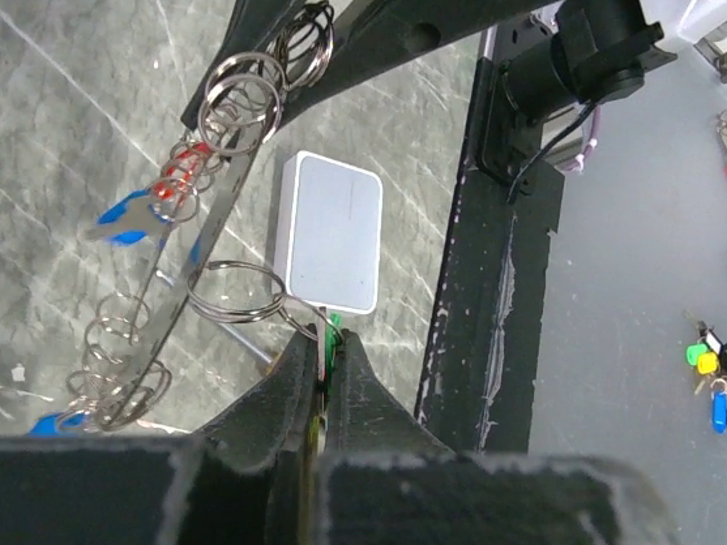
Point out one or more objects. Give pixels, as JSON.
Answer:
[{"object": "red tag", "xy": [183, 167]}, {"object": "keyring", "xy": [240, 312]}]

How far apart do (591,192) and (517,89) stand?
0.487 feet

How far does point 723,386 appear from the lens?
668mm

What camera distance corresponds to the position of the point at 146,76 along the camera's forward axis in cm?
35.1

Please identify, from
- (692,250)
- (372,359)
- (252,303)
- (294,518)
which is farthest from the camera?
(692,250)

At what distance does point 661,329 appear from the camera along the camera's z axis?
620mm

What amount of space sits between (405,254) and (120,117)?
8.73 inches

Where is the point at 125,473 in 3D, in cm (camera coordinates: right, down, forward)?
(-1.4, 1.2, 3.3)

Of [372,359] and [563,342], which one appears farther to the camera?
[563,342]

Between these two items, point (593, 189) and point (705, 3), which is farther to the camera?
point (593, 189)

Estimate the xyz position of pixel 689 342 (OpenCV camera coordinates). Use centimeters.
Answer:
(37.4, 8.0, 64.7)

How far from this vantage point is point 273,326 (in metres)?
0.37

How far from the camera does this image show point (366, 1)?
14.4cm

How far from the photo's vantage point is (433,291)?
45.0 cm

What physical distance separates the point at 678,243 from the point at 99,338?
2.099 ft

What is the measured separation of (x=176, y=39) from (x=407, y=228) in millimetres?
212

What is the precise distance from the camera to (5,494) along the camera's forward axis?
0.105 feet

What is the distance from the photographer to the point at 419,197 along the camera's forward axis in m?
0.46
